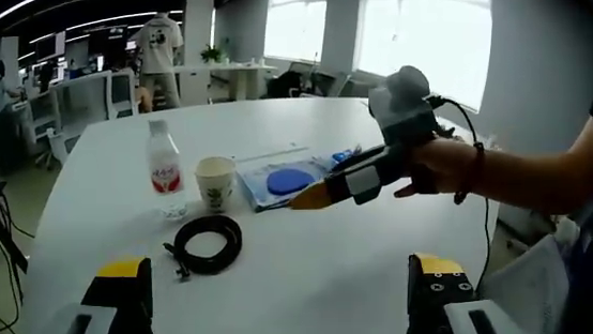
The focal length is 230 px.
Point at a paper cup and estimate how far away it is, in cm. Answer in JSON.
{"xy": [213, 167], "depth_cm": 39.5}
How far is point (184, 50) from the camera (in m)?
4.726
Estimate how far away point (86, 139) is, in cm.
61.9
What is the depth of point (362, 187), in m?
0.214
